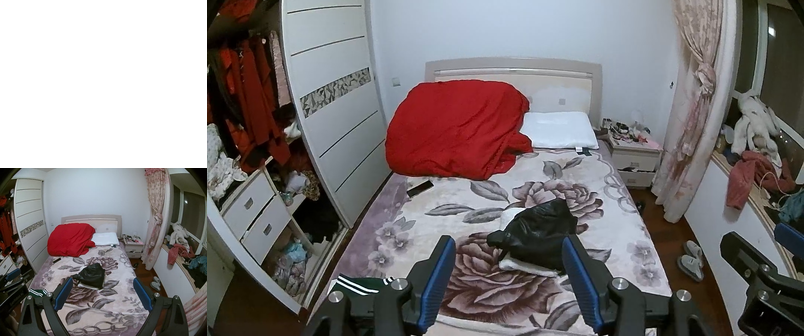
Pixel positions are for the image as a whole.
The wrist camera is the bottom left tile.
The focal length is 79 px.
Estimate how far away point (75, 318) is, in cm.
51.6
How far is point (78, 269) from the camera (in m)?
1.056
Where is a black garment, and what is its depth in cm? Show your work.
Position in the image: (92, 274)
Endpoints: (84, 267), (98, 289)
Size in pixels = √((98 − 84)² + (289 − 267)²) = 26 px
Actual size ≈ 28.6 cm
Depth = focal length × actual size / size in pixels = 79 × 28.6 / 26 = 86.9 cm
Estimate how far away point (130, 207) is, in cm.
151.5
